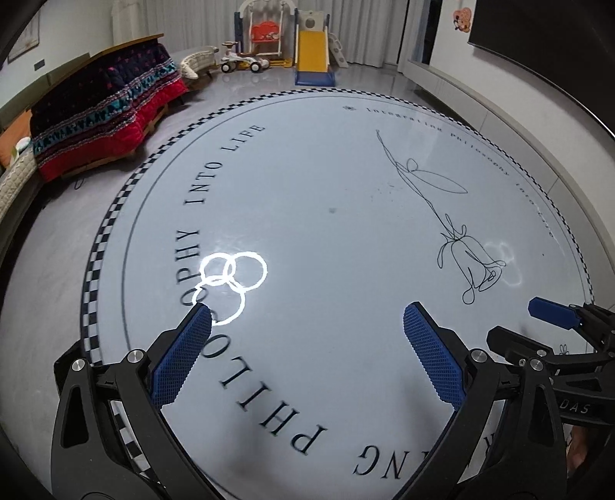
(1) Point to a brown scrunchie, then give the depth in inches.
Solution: I can't spot any brown scrunchie.
(2) Is the spot at x=338, y=60 in excess of 63 inches from the lens?
Solution: yes
(3) Give the pixel coordinates of the yellow slide.
Solution: x=312, y=57
(4) distance from camera to the round white table at pixel x=326, y=184?
Solution: Maybe 9.9 inches.
